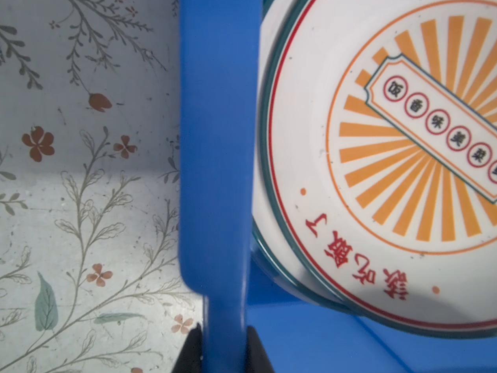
Query: lateral delta fingertips to the dark-rimmed plate located at (264, 216)
(Unit: inches) Use a full sentence.
Result: The lateral offset of the dark-rimmed plate located at (264, 216) from the gripper fingertips is 0.9 inches to the right.
Query: After a 5 inches push forward along its pointing axis, is the end effector still shy of the dark-rimmed plate located at (264, 216)?
Result: No.
